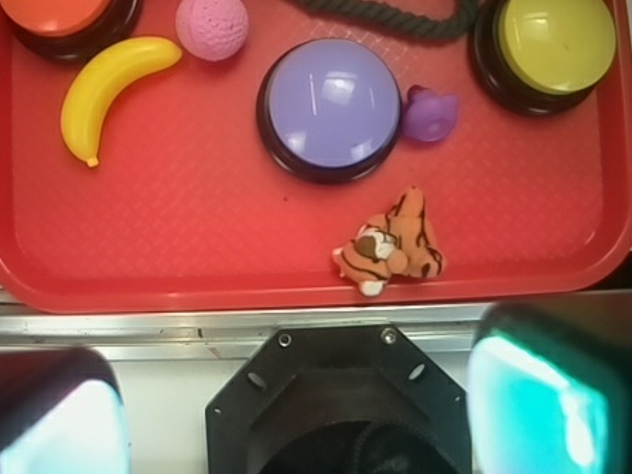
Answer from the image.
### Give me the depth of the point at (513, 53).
10.1 in

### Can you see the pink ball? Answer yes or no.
Yes

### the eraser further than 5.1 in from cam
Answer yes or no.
No eraser in this image

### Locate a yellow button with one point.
(556, 36)

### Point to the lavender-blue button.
(327, 102)

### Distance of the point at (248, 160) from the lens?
11.2 in

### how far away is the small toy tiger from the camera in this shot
10.4 in

